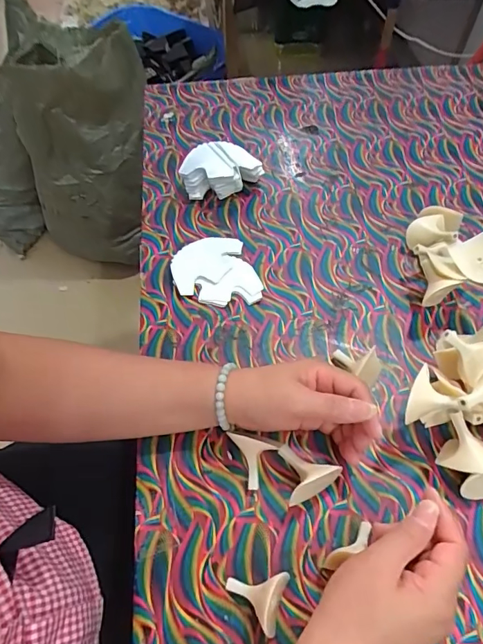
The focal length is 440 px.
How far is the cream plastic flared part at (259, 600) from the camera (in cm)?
33.9
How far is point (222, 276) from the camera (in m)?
0.515
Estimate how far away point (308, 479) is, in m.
0.364
